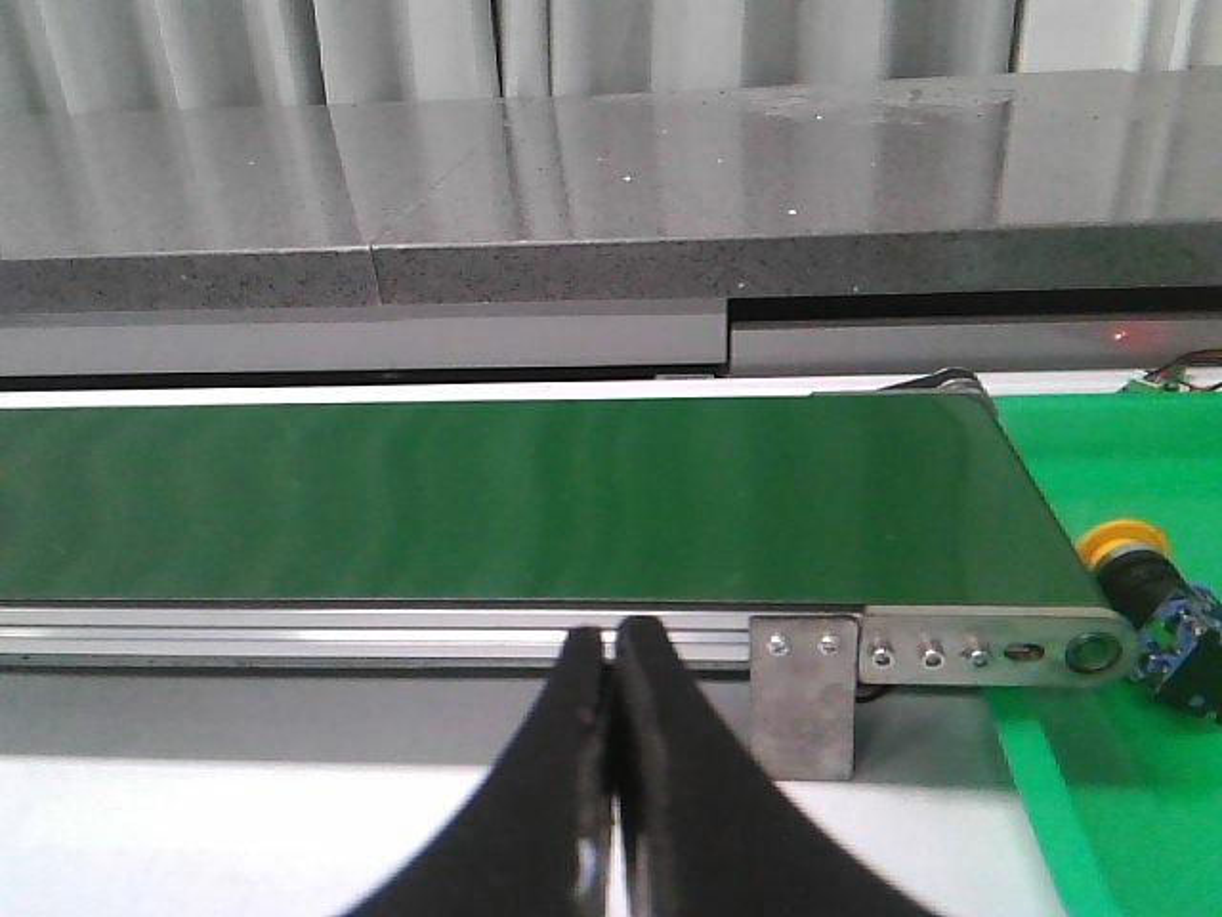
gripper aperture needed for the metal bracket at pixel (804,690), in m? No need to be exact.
Roughly 0.03 metres
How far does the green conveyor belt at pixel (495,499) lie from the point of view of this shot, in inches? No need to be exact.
Roughly 14 inches
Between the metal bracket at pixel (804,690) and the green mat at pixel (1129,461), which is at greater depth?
The green mat
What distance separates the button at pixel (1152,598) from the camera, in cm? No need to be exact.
Roughly 31 centimetres
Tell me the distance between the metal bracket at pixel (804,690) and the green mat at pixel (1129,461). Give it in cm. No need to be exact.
Roughly 24 centimetres
